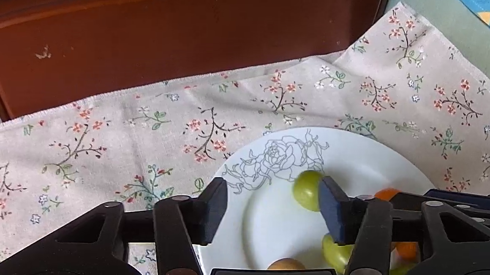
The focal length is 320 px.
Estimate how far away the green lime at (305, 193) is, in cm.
23.6
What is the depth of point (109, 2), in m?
0.221
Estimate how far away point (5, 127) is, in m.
0.224
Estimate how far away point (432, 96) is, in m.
0.331
